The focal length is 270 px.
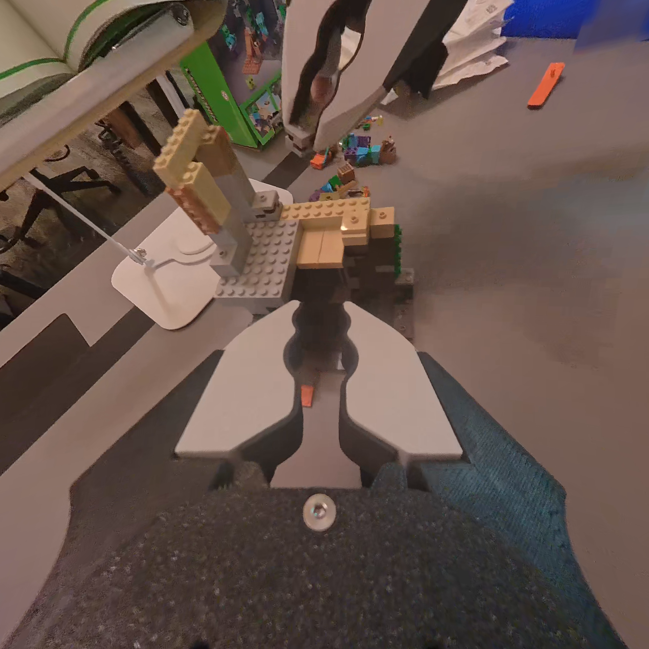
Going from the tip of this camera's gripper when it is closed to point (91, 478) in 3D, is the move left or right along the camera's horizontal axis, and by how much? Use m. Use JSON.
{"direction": "left", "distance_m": 0.047}

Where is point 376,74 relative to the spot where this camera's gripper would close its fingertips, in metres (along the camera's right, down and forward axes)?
(0.031, -0.132, 0.010)

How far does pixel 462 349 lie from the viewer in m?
0.22

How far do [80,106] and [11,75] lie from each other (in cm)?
3.5

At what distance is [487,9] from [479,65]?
0.07 m

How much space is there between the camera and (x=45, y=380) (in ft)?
1.01

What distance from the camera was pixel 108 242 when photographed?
0.40 m

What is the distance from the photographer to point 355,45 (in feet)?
1.43

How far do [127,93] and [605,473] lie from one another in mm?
441

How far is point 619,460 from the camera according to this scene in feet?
0.56

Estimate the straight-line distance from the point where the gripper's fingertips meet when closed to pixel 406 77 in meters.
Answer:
0.15

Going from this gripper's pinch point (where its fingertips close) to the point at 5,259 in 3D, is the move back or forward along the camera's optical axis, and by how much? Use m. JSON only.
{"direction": "forward", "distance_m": 1.654}

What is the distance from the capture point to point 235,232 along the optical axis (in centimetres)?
17.5

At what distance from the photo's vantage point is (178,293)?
0.32m

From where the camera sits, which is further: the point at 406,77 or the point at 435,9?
the point at 406,77

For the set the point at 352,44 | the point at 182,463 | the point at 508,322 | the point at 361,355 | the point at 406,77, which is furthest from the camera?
the point at 352,44

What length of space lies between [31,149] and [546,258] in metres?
0.41

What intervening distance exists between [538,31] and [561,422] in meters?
0.53

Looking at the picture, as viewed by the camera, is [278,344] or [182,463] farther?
[278,344]

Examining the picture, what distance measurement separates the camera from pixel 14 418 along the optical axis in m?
0.29

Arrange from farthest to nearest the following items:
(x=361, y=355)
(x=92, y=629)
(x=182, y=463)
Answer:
(x=361, y=355) → (x=182, y=463) → (x=92, y=629)

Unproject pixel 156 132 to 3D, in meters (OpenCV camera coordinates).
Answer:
(-1.267, -1.449, 2.056)

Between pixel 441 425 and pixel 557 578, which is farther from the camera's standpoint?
pixel 441 425

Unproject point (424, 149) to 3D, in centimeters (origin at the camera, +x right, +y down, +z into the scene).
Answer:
(12.4, -21.6, 33.6)

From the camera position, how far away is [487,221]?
270 mm

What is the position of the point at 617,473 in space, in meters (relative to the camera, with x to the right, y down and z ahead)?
(0.182, 0.092, 0.169)

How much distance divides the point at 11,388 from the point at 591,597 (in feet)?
1.60
